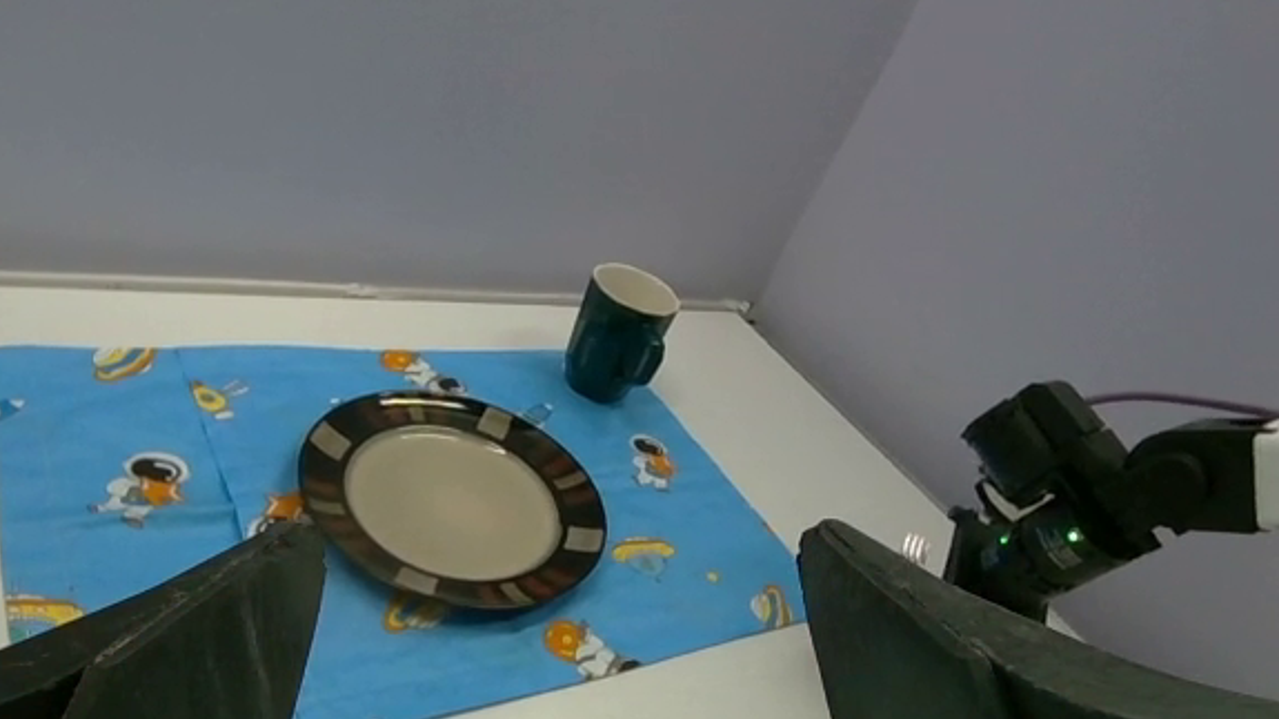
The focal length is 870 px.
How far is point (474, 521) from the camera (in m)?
0.620
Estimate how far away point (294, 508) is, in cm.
57.2
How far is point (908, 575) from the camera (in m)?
0.112
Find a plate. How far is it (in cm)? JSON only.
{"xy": [443, 493], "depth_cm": 63.2}
